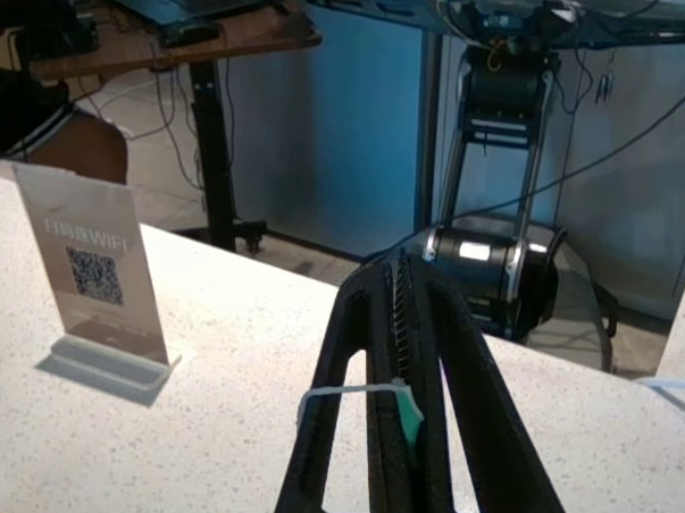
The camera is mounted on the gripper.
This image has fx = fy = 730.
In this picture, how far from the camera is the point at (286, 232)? Its depth is about 207.7cm.
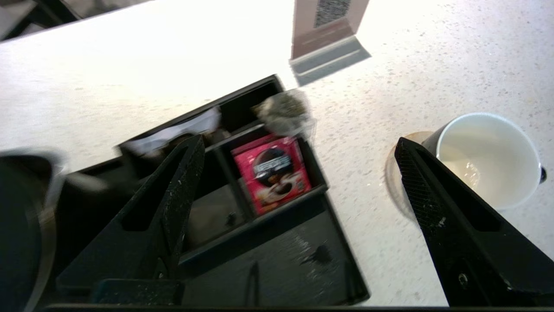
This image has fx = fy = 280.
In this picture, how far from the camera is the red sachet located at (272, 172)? Its depth is about 29.1cm.
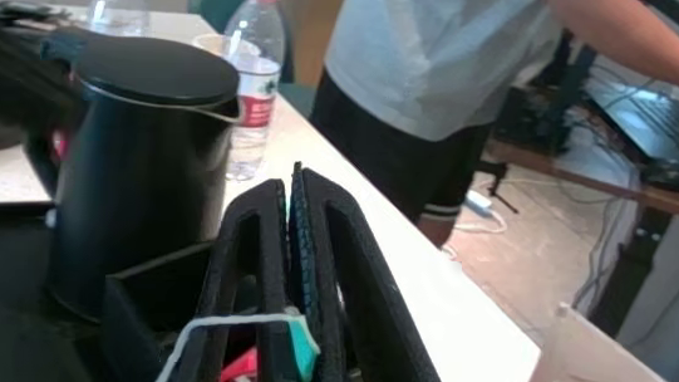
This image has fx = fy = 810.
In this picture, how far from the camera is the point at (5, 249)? Its depth is about 64.5cm.
